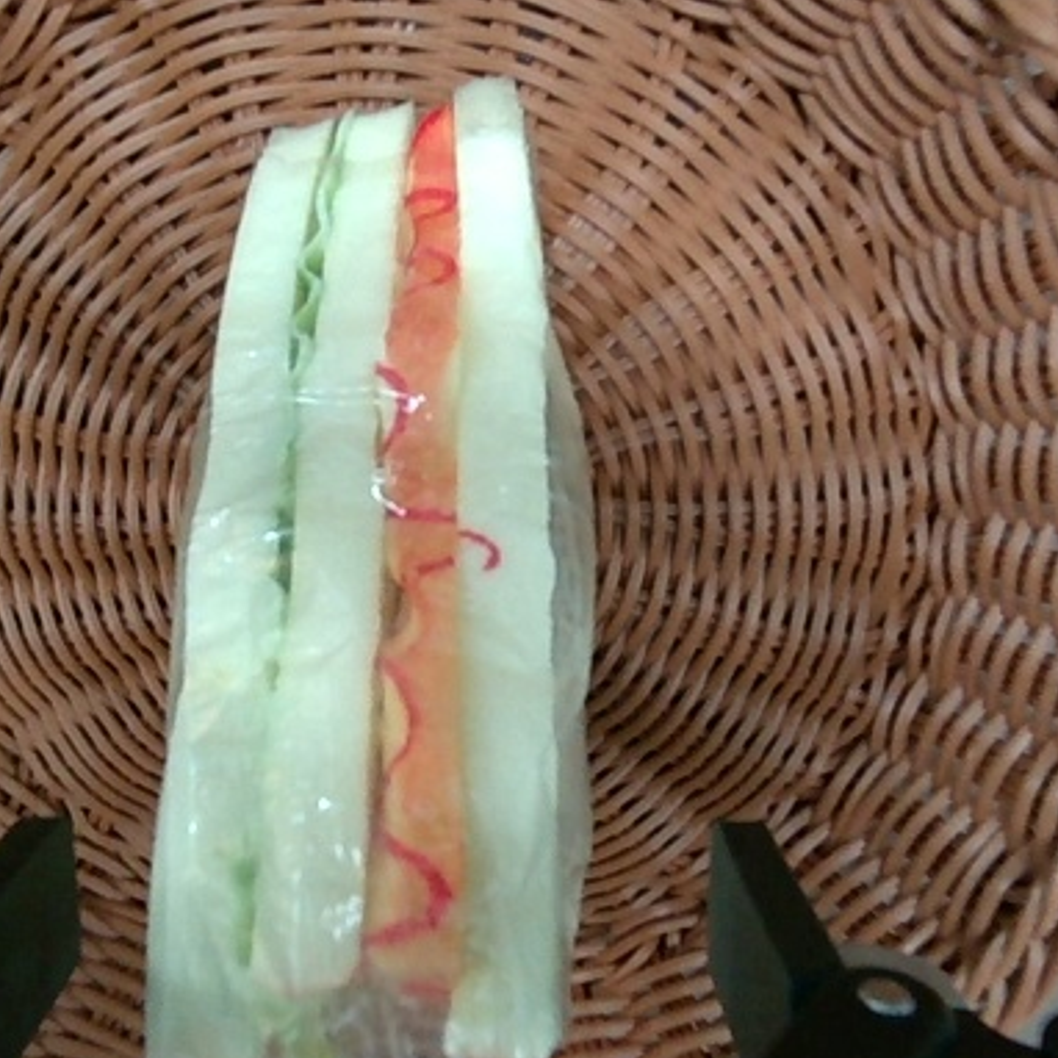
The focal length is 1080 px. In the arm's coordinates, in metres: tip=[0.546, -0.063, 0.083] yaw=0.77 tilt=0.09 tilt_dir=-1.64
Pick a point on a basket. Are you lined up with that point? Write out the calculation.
Basket: pixel (907, 297)
Going straight down, the gripper lands at: (401, 837)
Offset right in the image ~ 0.090 m
Offset up in the image ~ 0.077 m
Image right, in the arm's axes = (cos(yaw), sin(yaw)) = (cos(0.77), sin(0.77)) = (0.718, 0.696)
Image up, in the arm's axes = (-sin(yaw), cos(yaw)) = (-0.696, 0.718)
Move = offset right * image right + offset up * image up = 0.090 * (0.718, 0.696) + 0.077 * (-0.696, 0.718) = (0.011, 0.118) m
Target = tip + move = (0.546, -0.063) + (0.011, 0.118) = (0.557, 0.055) m
Length of the move = sqrt(0.011**2 + 0.118**2) = 0.119 m
Lined up (within 0.02 m)? 0.119 >= 0.02, so no
